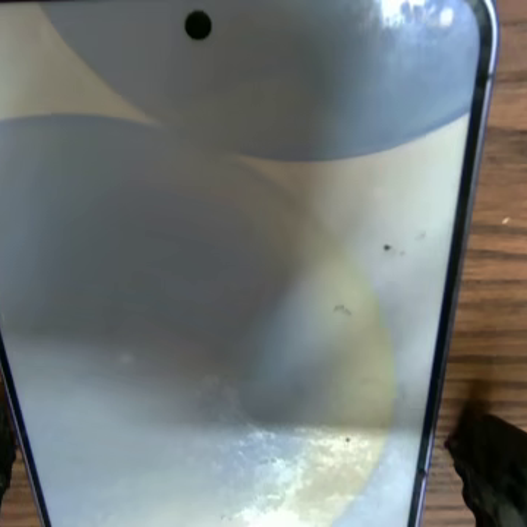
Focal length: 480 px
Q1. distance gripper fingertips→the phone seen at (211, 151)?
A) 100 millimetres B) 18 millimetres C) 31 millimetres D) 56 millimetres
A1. D)

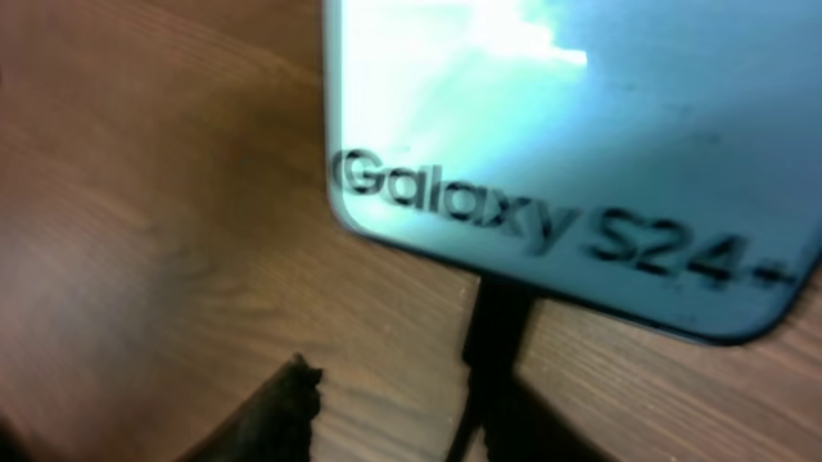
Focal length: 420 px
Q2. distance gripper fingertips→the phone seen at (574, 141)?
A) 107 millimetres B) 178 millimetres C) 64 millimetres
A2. C)

